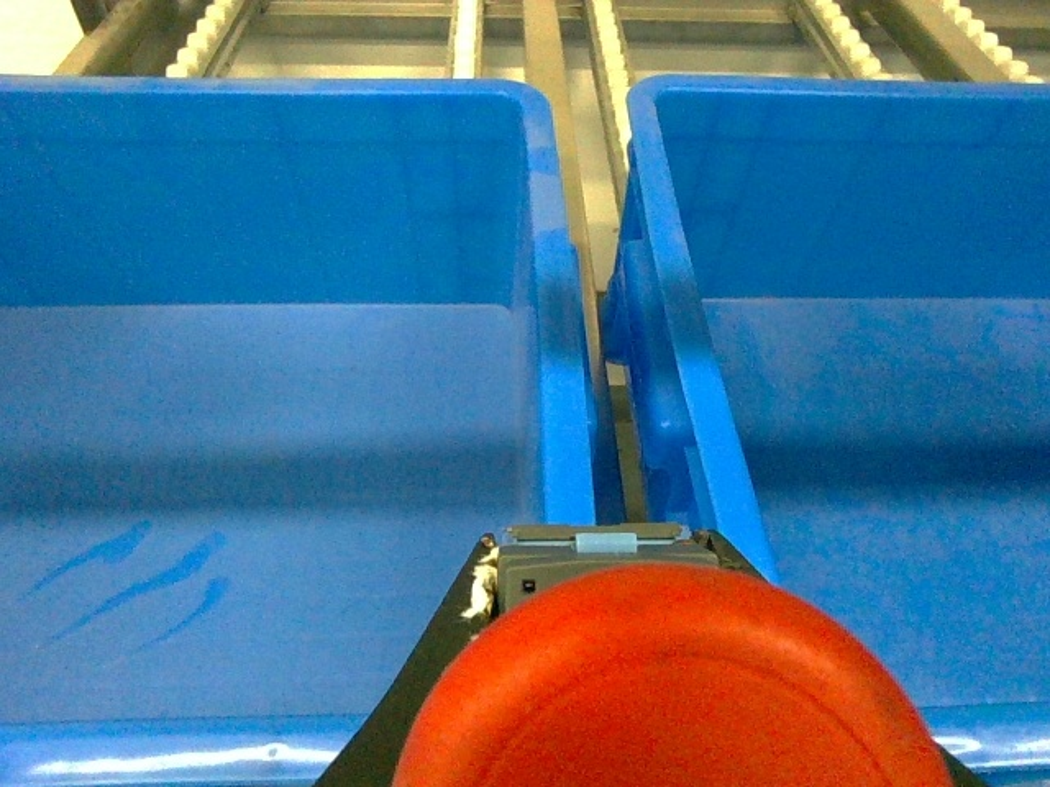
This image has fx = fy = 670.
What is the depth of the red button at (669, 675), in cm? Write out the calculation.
Physical size ≈ 4.6 cm
Endpoints: (442, 675), (891, 675)
Size in the image = 891 - 442 = 449 px
Depth = focal length * physical size / size in the image = 670 * 4.6 / 449 = 6.9 cm
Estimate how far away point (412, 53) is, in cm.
89.2
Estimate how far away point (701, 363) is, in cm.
24.0
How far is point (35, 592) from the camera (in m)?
0.342
